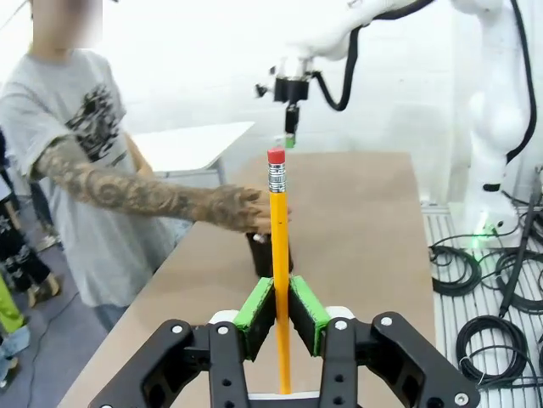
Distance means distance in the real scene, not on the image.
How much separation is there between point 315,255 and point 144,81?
2193mm

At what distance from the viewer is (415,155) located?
182.8 centimetres

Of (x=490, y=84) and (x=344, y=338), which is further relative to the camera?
(x=490, y=84)

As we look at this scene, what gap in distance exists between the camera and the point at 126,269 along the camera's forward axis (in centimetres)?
68.4

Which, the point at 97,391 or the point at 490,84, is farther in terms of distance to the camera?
the point at 490,84

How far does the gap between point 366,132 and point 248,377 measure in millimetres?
1752

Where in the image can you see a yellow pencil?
(279, 256)

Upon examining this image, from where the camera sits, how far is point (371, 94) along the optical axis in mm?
1731

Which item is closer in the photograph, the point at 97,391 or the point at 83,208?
the point at 97,391

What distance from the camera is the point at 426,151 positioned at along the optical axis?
70.25 inches

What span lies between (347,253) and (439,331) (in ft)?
0.918

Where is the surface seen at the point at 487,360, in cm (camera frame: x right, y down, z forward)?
(44.0, 31.0, 45.7)

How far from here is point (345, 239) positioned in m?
0.664

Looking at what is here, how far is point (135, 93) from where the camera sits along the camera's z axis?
7.414 ft

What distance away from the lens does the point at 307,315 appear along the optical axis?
11.3 centimetres

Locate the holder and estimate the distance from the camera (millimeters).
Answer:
[259,256], 580 millimeters

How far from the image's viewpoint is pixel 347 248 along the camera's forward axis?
25.19 inches

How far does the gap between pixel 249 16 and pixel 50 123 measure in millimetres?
1662

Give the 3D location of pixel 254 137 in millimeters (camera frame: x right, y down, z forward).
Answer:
(-117, -512, 2190)
